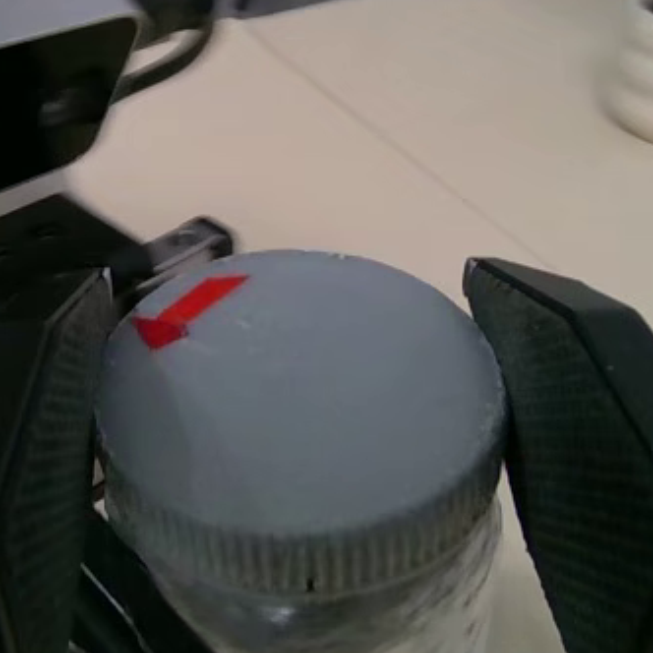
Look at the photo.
Operator: To grasp the grey lid, what opening width is needed? Use centimeters. Digits only.
Robot: 4.3
Operator: How far off is the grey lid from whoever took this picture? Use centimeters. Digits only.
Robot: 8.0
